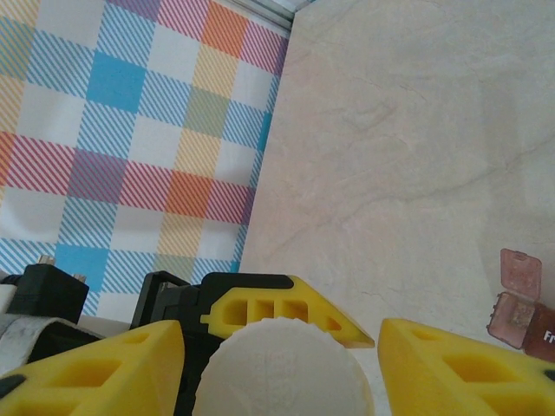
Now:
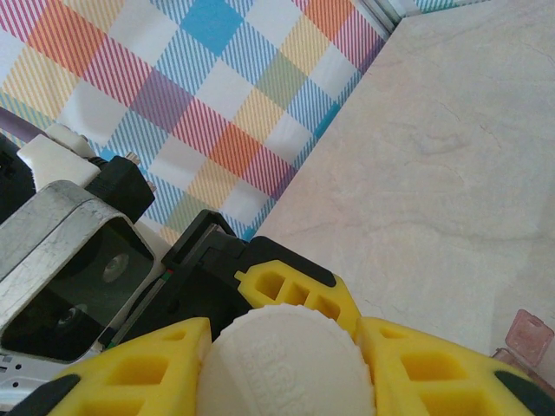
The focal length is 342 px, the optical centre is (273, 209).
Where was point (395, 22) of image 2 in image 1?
[290, 18]
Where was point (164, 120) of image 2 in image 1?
[107, 193]
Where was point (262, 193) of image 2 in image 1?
[231, 224]
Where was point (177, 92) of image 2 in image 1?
[109, 162]
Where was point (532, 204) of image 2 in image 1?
[474, 142]
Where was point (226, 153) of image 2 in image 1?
[181, 201]
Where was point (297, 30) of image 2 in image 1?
[202, 60]
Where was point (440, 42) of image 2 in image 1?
[335, 22]
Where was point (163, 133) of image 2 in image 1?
[111, 205]
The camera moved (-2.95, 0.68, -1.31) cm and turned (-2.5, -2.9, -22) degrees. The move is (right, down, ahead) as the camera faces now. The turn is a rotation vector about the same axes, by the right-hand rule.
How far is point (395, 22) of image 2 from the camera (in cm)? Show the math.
Match in image 1: (290, 18)
Lens distortion: small
With the camera's turn undone = (290, 18) rotated by (2.5, 2.9, 22) degrees = (383, 21)
Disparity in x = 383 − 395 = -12 px
Pixels from centre = 383 − 273 = 110 px
Depth = (focal length × move right − pixels from centre × move ahead) ÷ disparity = (342 × (-2.95) − 110 × (-1.31)) ÷ (-12) = (-1008.9 − (-144.1)) ÷ (-12) = -864.8 ÷ (-12) = 72.1 cm
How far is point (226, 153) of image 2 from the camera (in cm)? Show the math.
Match in image 1: (181, 201)
Lens distortion: small
With the camera's turn undone = (181, 201) rotated by (2.5, 2.9, 22) degrees = (211, 156)
Disparity in x = 211 − 226 = -15 px
Pixels from centre = 211 − 273 = -62 px
Depth = (focal length × move right − pixels from centre × move ahead) ÷ disparity = (342 × (-2.95) − (-62) × (-1.31)) ÷ (-15) = (-1008.9 − 81.22) ÷ (-15) = -1090.12 ÷ (-15) = 72.7 cm
